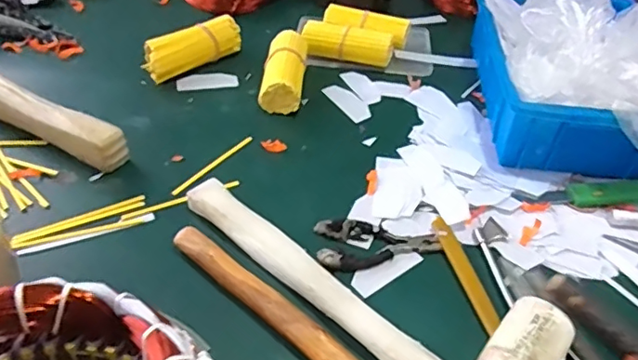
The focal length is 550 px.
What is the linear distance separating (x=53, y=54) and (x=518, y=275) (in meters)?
0.591

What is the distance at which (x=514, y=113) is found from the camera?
0.531m

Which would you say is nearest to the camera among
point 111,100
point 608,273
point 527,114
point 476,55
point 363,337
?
point 363,337

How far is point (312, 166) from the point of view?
567 mm

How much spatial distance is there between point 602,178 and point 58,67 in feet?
2.071

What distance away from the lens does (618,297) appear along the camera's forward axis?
45.7 centimetres

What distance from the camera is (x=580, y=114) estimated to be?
1.686 feet

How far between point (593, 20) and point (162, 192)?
1.420ft

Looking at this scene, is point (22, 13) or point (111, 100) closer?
point (111, 100)

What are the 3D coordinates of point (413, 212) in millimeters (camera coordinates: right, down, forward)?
(91, 31, 522)

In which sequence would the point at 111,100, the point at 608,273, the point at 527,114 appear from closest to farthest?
the point at 608,273, the point at 527,114, the point at 111,100

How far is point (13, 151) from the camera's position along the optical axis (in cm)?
56.1

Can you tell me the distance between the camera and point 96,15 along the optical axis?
77.0 centimetres

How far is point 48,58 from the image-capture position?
2.248 feet

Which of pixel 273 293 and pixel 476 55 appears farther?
pixel 476 55

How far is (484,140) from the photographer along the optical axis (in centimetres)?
60.6

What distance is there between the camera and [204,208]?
0.498 meters

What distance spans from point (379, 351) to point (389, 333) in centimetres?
1.5

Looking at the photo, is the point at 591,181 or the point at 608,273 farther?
the point at 591,181

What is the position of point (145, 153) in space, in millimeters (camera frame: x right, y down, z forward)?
(-174, -26, 562)

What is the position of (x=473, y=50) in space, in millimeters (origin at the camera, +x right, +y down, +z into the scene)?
(203, -170, 716)

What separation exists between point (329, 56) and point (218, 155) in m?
0.220

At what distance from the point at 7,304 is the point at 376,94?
0.494 meters
